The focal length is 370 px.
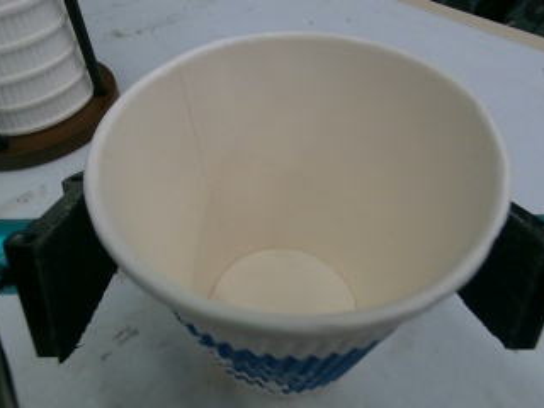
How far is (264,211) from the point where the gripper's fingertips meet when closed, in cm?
1.7

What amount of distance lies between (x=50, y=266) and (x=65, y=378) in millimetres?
84

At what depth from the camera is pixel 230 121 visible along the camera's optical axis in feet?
0.325

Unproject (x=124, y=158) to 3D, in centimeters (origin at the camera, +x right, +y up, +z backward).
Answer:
(-3.1, 1.0, -7.6)

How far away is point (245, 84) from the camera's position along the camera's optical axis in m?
0.095

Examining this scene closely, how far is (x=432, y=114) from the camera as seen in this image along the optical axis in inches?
3.33

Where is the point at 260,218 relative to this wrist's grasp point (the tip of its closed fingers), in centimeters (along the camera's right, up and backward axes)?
(-0.4, 0.1, -2.0)

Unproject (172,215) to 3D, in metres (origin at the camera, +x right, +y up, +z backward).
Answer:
(-0.026, -0.003, -0.094)

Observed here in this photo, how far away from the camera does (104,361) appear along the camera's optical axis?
0.421ft

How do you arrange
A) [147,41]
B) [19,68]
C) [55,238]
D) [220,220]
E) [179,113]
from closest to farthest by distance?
[55,238], [179,113], [220,220], [19,68], [147,41]

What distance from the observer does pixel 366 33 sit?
30.4 cm

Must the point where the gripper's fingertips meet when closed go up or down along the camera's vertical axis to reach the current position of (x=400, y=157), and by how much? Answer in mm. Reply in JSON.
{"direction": "up", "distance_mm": 18}

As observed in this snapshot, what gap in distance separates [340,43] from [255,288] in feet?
0.288

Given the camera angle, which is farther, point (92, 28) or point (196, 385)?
point (92, 28)

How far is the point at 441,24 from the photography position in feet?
1.044

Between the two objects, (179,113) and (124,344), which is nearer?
(179,113)

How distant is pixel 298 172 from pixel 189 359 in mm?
77

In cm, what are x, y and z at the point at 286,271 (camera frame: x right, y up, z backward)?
(0.5, -2.6, -14.4)

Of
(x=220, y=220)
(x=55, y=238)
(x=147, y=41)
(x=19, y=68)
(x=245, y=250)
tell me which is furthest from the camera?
(x=147, y=41)

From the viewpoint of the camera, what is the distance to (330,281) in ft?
0.457

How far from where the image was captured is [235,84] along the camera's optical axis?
0.094 metres

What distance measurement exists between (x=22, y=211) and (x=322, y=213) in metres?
0.145

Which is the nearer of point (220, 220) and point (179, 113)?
point (179, 113)

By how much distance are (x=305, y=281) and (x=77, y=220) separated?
88 millimetres

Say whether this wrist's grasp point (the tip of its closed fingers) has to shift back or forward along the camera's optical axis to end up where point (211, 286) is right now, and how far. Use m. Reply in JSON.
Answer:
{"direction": "forward", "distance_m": 0.023}

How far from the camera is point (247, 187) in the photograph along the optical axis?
11.8 centimetres

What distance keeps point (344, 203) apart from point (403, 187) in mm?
23
